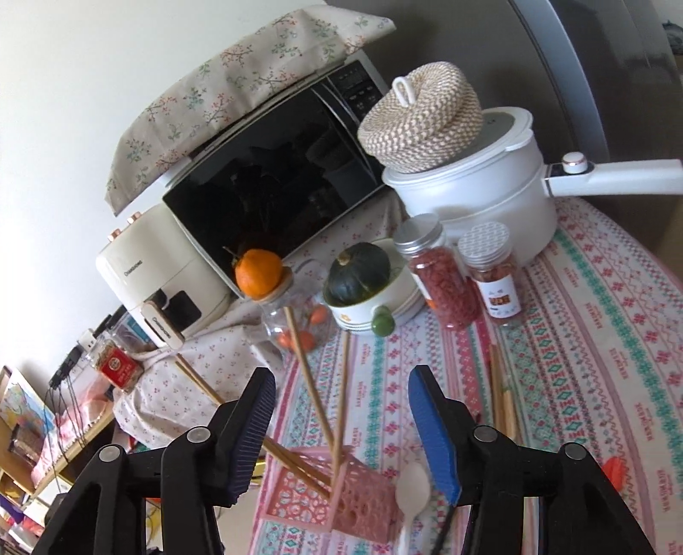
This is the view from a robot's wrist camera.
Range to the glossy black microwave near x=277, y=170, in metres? 0.542 metres
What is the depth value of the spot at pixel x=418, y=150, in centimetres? 33.0 centimetres
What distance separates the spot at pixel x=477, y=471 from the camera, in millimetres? 64 millimetres
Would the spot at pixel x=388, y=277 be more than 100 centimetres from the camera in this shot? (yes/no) no
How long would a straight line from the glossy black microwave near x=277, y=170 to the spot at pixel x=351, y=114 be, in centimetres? 17.7 centimetres
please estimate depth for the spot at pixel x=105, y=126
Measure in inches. 26.2 inches
